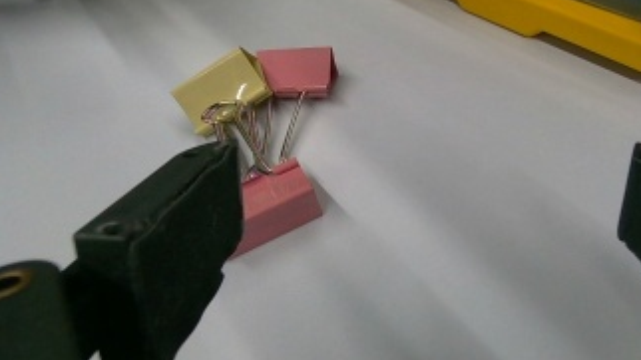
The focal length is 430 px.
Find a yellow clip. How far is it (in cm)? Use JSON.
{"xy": [223, 86], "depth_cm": 21.2}
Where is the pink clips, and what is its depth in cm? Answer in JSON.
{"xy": [275, 207], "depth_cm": 16.4}
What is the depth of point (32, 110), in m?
0.252
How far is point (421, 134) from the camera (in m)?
0.205
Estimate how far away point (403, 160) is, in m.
0.195
